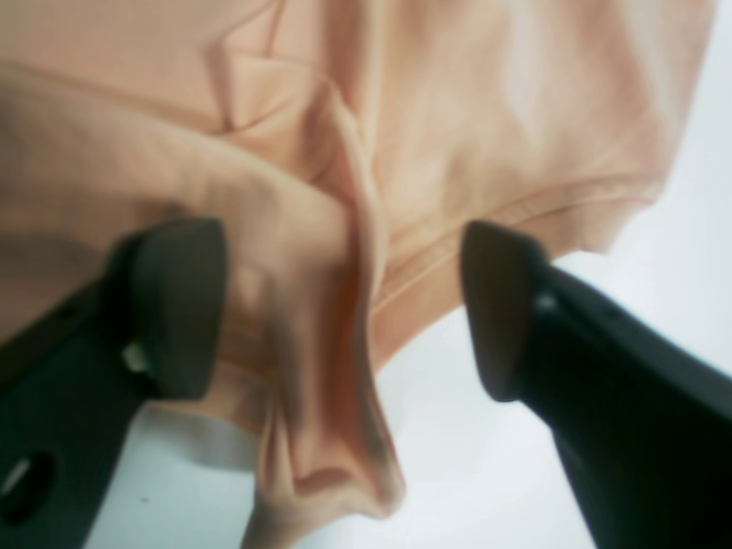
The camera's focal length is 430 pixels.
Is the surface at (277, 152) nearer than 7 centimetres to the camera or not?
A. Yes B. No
B. No
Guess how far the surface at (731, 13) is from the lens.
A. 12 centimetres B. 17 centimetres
B. 17 centimetres
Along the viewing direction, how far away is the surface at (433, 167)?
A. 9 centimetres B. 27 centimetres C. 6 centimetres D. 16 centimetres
D. 16 centimetres
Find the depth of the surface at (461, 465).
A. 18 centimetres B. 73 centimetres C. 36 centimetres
A. 18 centimetres
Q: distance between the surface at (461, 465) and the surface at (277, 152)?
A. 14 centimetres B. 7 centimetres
A. 14 centimetres
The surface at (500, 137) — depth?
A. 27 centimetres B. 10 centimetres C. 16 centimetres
C. 16 centimetres
